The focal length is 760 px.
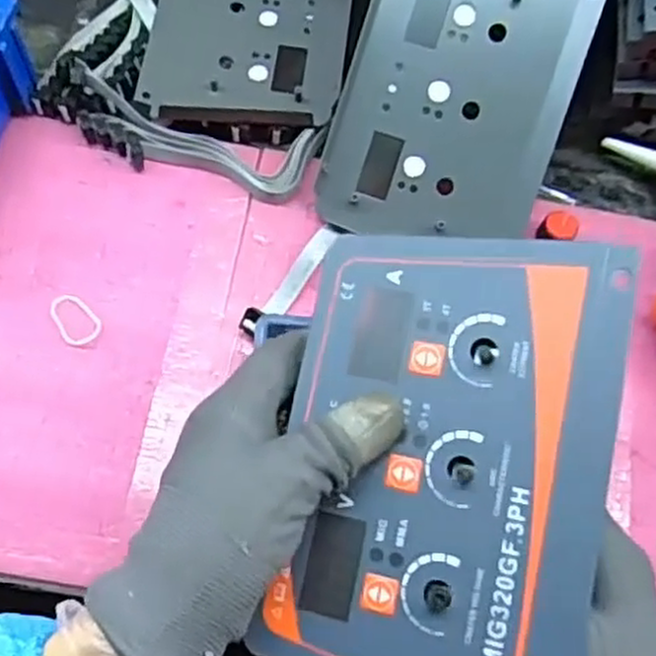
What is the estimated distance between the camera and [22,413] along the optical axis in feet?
1.384

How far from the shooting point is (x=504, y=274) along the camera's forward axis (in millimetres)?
310

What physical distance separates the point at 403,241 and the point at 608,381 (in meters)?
0.101

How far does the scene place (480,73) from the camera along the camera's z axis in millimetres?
461

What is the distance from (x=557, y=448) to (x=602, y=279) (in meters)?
0.068

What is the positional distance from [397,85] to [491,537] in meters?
0.285

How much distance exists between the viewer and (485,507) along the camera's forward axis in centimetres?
29.4

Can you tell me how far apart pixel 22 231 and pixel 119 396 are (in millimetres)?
126

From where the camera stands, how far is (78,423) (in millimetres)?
422

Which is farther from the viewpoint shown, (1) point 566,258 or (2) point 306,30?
(2) point 306,30

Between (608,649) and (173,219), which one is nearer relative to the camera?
(608,649)

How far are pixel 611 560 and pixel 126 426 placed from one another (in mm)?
256

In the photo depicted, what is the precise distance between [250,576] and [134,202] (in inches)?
11.13

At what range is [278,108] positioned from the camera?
1.602 feet

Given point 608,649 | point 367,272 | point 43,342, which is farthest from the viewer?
point 43,342

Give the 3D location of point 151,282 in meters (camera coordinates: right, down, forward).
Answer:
(-0.107, -0.028, 0.458)

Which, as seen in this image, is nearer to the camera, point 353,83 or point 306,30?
point 353,83

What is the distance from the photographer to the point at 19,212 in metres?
0.467

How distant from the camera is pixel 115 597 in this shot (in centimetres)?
26.9

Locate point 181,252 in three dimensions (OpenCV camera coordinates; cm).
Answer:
(-9.1, -4.7, 46.6)

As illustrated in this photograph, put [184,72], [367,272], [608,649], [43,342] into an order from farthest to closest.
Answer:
[184,72] → [43,342] → [367,272] → [608,649]

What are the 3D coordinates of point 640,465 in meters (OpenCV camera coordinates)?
(0.175, 0.077, 0.439)

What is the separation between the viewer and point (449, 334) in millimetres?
311
